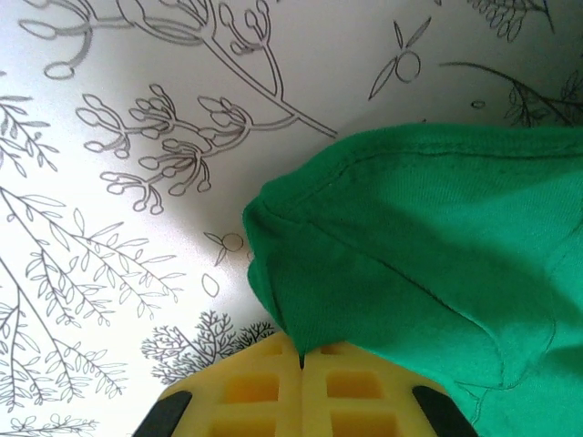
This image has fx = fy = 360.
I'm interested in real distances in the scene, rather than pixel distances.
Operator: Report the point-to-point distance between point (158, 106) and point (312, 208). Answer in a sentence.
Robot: From point (158, 106) to point (312, 208) it is 1.8 in.
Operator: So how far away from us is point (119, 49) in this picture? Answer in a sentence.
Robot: The estimated depth of point (119, 49) from the camera is 2.8 in.
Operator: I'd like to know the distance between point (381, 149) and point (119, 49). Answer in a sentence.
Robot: The estimated distance from point (119, 49) to point (381, 149) is 2.5 in.
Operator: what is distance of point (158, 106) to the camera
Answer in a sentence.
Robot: Looking through the camera, point (158, 106) is about 3.1 in away.
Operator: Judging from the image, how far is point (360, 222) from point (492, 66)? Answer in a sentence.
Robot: The straight-line distance between point (360, 222) and point (492, 66) is 2.0 in.
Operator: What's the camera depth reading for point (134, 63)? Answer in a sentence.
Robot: The z-distance from the camera to point (134, 63) is 2.9 in.
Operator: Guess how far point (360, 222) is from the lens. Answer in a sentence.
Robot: Point (360, 222) lies at roughly 3.9 in from the camera.
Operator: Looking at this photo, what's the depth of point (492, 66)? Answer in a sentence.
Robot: Point (492, 66) has a depth from the camera of 3.5 in.
